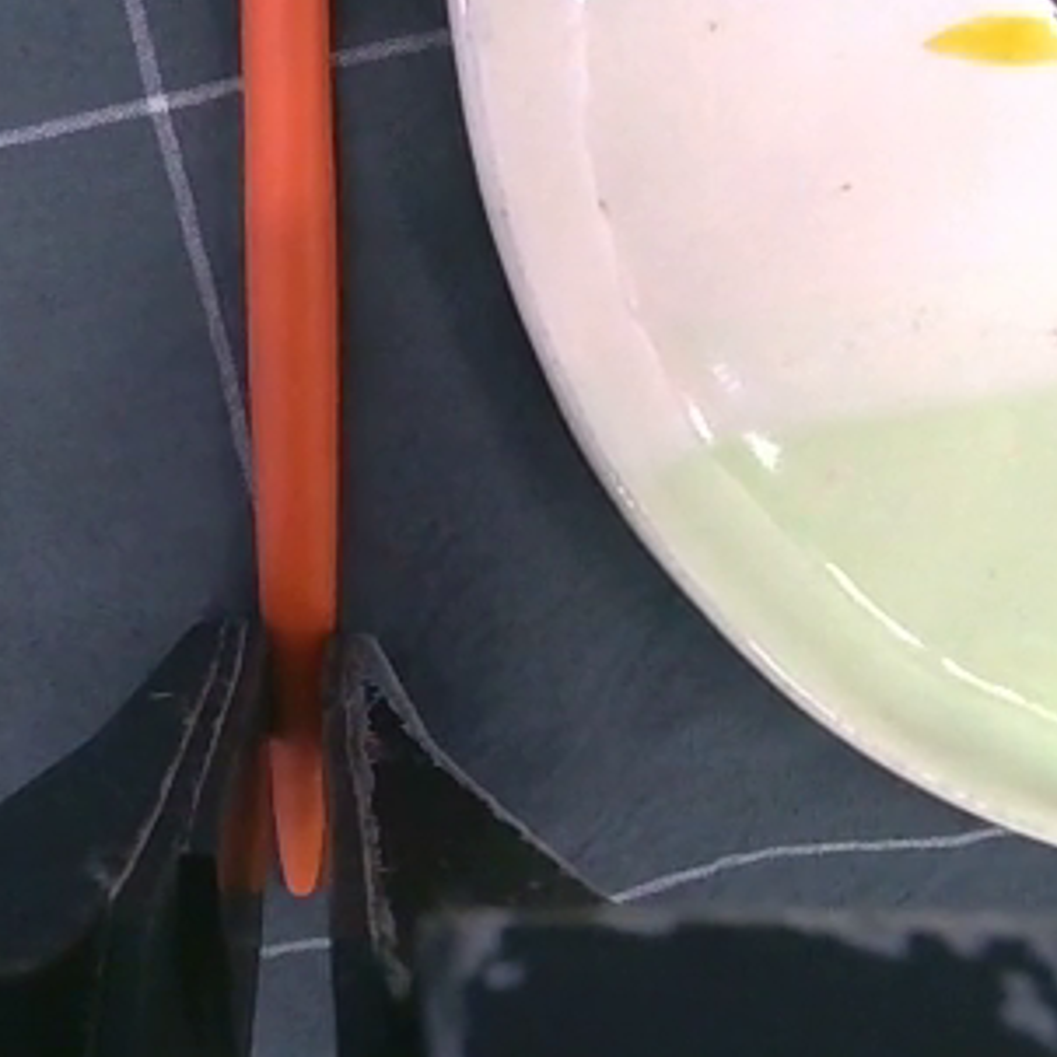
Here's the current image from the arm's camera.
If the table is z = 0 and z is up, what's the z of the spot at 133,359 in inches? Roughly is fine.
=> 0
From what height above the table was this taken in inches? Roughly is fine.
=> 5
